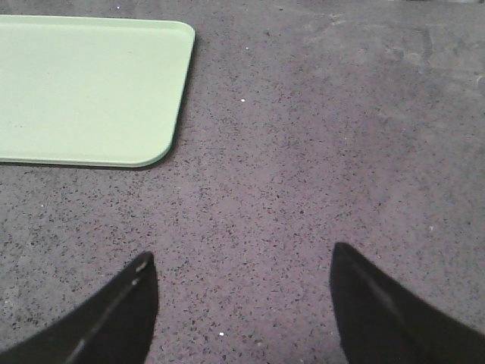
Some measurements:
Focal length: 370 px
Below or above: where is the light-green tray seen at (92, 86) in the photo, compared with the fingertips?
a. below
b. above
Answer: b
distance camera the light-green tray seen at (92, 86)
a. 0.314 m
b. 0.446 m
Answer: b
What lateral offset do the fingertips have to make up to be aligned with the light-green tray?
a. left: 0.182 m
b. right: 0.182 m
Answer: a
